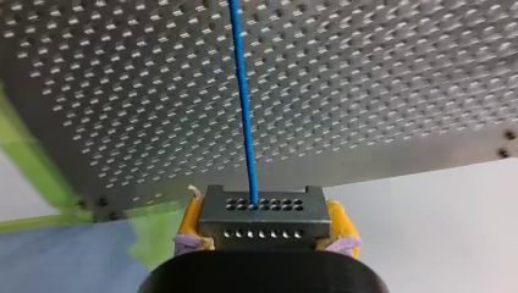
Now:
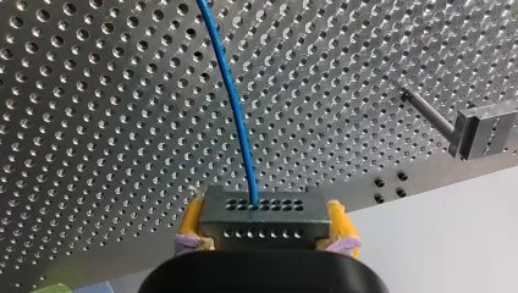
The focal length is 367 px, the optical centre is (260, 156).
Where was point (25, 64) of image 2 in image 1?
out of view
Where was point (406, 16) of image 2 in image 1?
out of view
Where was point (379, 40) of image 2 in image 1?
out of view
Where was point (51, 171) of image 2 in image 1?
[195, 87]
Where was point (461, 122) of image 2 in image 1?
out of view
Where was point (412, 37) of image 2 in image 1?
out of view
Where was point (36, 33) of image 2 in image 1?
out of view
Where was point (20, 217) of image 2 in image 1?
[155, 132]
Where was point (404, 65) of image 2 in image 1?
out of view
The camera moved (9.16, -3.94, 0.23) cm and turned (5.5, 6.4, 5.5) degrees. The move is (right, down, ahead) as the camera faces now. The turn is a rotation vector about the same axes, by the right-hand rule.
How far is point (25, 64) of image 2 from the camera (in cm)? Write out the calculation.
Match in image 1: out of view, so can't triangulate
Estimated depth: about 29.2 cm
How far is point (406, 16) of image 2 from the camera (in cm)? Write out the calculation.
Match in image 1: out of view, so can't triangulate
Estimated depth: about 33.2 cm
